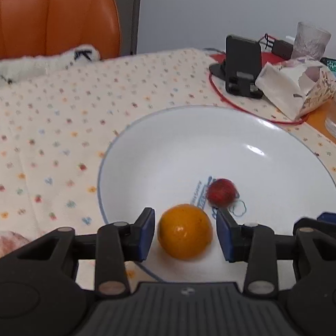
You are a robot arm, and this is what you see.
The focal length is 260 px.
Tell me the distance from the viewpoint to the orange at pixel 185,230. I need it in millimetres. Depth: 155 millimetres.
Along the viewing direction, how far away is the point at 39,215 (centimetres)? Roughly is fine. 20 centimetres, roughly.
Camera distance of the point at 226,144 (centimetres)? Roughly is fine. It's roughly 27 centimetres from the lens.
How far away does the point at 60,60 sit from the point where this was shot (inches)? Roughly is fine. 22 inches or so.
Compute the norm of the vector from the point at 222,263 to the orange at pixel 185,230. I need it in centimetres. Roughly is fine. Approximately 5 centimetres.
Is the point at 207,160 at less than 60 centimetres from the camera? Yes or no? yes
